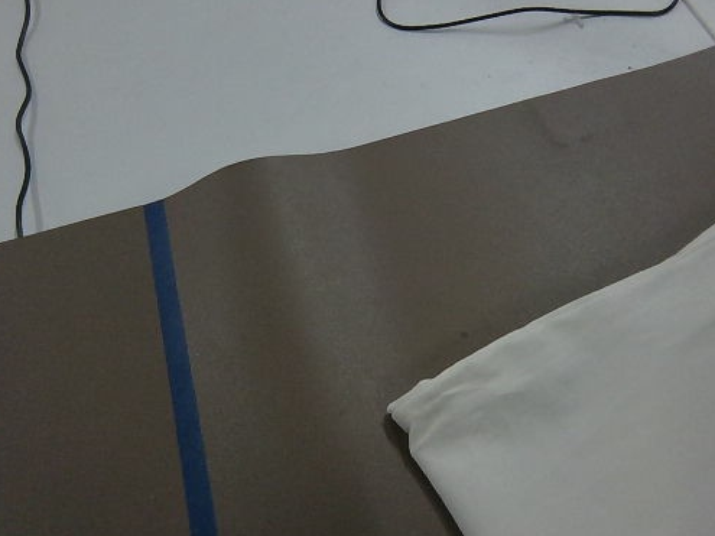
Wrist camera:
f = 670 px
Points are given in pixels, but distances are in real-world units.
1. From point column 486, row 489, how far is point column 484, row 439?
19 mm.
2. Need depth of point column 643, row 520 from the camera.
[A] 704 mm
[B] 414 mm
[C] 243 mm
[C] 243 mm
3. What's nearer the camera in this picture, point column 149, row 223 or point column 267, row 516?
[A] point column 267, row 516
[B] point column 149, row 223
[A] point column 267, row 516
4. Please report the distance between the lens and point column 572, row 504.
[A] 360 mm
[B] 519 mm
[C] 173 mm
[D] 249 mm
[D] 249 mm
